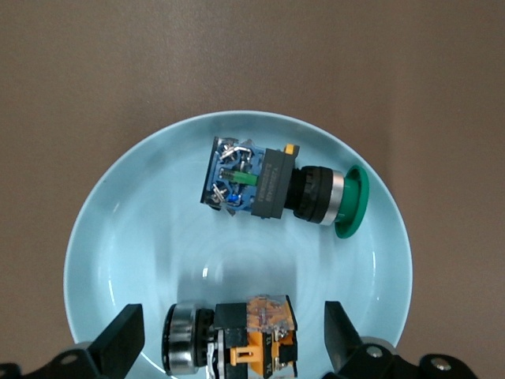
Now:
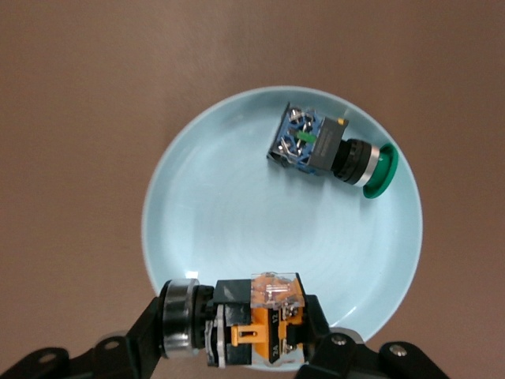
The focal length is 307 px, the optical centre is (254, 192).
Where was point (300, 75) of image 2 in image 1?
[238, 86]
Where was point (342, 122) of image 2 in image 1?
[290, 150]
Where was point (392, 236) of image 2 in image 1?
[378, 271]
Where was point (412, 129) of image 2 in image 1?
[392, 133]
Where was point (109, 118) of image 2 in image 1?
[12, 179]
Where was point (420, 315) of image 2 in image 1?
[422, 354]
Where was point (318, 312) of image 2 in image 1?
on the gripper
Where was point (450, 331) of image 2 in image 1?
hidden
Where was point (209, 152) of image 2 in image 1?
[138, 203]
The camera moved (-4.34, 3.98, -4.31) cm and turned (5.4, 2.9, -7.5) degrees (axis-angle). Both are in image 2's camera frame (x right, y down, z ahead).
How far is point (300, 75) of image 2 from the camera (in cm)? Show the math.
Match in image 1: (238, 86)
Lens distortion: small
With the camera's turn undone = (238, 86) rotated by (-5.4, -2.9, 7.5) degrees = (235, 115)
Parallax in x = 235 - 300 = -65 px
Pixels from centre = 235 - 254 = -19 px
Depth = (focal length * move right - pixels from centre * move ahead) / parallax = (307 * (-4.34) - (-19) * (-4.31)) / (-65) = (-1332.38 - 81.89) / (-65) = -1414.27 / (-65) = 21.8 cm
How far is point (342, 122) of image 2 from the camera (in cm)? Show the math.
Match in image 1: (290, 150)
Lens distortion: small
With the camera's turn undone = (290, 150) rotated by (-5.4, -2.9, 7.5) degrees = (277, 183)
Parallax in x = 277 - 342 = -65 px
Pixels from centre = 277 - 254 = 23 px
Depth = (focal length * move right - pixels from centre * move ahead) / parallax = (307 * (-4.34) - 23 * (-4.31)) / (-65) = (-1332.38 - (-99.13)) / (-65) = -1233.25 / (-65) = 19.0 cm
